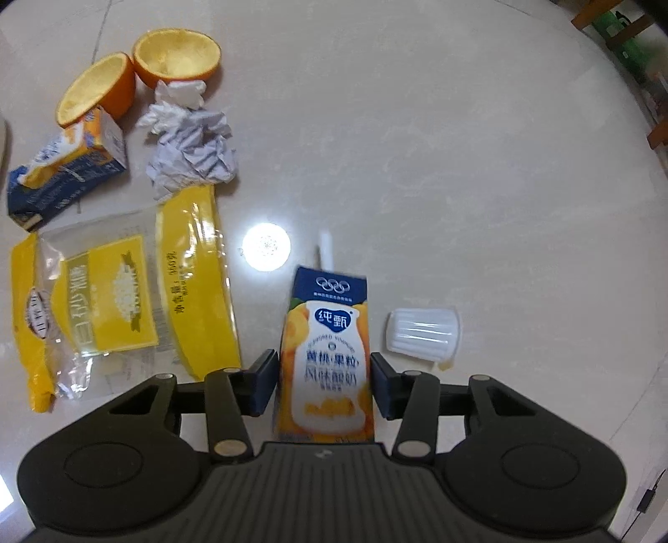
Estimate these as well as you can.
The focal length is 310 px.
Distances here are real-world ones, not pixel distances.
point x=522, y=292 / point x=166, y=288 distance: 286 millimeters
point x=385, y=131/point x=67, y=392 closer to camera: Point x=67, y=392
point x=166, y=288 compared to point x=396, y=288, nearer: Point x=166, y=288
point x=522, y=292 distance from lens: 250 millimeters
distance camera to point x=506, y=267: 248 millimeters
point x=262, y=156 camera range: 220 millimeters
